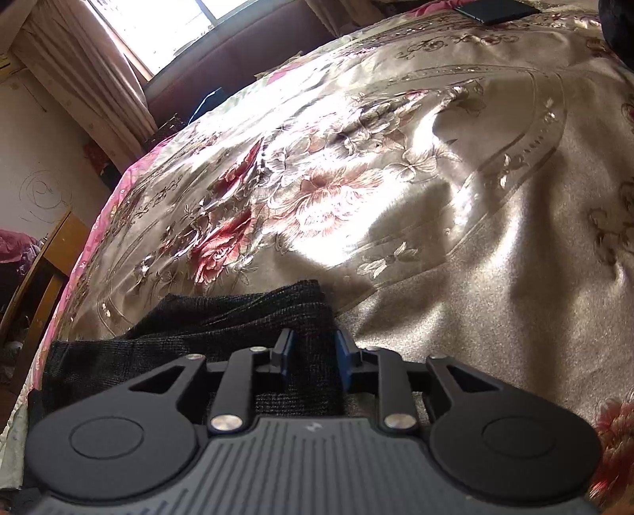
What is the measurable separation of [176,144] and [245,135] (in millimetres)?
579

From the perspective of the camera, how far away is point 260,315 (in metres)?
0.172

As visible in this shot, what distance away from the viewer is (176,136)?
1.034m

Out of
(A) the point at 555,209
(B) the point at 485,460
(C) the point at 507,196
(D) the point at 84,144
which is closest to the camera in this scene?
(B) the point at 485,460

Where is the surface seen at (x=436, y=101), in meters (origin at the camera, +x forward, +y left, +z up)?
(0.231, -0.118, 0.157)

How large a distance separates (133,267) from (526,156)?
0.513m

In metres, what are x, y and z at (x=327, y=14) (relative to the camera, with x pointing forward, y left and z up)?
(1.298, -0.090, 1.525)

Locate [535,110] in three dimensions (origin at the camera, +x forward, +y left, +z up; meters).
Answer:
(0.165, -0.184, 0.129)

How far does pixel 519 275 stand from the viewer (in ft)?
0.406

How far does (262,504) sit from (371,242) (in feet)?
0.558

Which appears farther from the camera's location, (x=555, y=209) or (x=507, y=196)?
(x=507, y=196)

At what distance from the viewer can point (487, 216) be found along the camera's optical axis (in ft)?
0.500

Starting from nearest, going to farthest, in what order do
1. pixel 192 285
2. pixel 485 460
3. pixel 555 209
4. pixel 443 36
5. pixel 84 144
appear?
pixel 485 460 → pixel 555 209 → pixel 192 285 → pixel 443 36 → pixel 84 144

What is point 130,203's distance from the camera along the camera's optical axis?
2.321 ft

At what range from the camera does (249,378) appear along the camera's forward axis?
7.5cm

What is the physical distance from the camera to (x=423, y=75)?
0.299 metres

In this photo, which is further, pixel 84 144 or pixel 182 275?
pixel 84 144

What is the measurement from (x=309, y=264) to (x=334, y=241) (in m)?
0.024

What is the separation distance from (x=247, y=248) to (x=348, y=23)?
1.856m

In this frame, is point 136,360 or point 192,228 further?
point 192,228

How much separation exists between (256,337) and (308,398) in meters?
0.050

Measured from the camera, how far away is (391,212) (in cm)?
19.5

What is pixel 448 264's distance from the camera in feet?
0.501
